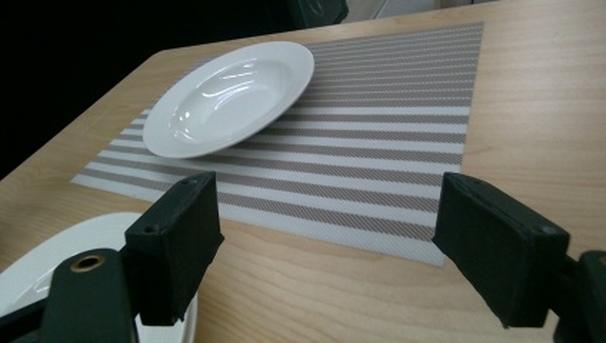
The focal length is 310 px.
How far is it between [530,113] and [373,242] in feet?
0.53

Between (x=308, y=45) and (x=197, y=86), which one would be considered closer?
(x=197, y=86)

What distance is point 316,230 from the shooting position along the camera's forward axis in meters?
0.23

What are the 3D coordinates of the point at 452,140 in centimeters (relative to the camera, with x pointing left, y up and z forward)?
(-11.9, 2.4, 24.6)

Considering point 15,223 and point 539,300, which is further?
point 15,223

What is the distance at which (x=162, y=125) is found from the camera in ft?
1.18

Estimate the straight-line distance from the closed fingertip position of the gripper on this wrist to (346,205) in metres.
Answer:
0.13

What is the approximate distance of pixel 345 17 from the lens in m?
2.05

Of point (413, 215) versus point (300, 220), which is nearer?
point (413, 215)

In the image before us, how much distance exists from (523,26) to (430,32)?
92 millimetres

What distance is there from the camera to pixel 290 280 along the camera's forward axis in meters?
0.21

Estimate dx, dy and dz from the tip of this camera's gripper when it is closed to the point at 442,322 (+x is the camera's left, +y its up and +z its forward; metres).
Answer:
(-0.066, -0.075, 0.053)

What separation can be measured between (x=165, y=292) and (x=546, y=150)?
0.816ft

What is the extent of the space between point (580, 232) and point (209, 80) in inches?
15.76

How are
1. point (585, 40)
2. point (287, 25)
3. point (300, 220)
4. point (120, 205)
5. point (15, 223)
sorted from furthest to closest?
point (287, 25)
point (15, 223)
point (120, 205)
point (585, 40)
point (300, 220)

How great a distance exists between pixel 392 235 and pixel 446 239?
12.2 cm

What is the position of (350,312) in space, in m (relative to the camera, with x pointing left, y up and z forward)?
(-0.029, -0.084, 0.185)

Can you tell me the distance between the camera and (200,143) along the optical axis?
324 mm

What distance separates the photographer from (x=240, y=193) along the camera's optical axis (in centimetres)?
28.4

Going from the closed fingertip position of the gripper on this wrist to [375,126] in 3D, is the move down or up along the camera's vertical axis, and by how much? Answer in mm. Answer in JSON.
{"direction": "up", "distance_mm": 48}

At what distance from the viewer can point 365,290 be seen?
190 millimetres

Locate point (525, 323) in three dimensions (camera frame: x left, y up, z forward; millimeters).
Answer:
(-48, -33, 67)

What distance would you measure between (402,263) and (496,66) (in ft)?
0.71

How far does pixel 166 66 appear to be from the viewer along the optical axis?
0.59 m

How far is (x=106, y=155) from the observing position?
1.393ft

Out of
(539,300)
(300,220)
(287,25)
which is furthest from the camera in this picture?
(287,25)

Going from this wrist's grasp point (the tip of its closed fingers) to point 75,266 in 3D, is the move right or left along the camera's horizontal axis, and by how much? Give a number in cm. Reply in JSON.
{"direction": "left", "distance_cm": 5.3}
